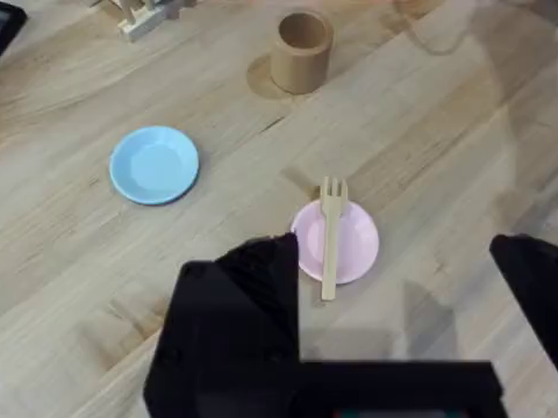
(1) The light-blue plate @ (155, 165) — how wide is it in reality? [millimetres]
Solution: That'd be about 80 millimetres.
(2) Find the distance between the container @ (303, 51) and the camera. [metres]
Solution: It's 0.386 metres away.
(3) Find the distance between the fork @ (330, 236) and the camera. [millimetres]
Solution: It's about 374 millimetres away.
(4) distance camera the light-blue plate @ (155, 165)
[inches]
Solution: Around 15.5 inches.
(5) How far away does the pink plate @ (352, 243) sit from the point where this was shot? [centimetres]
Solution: 37.9 centimetres, roughly.
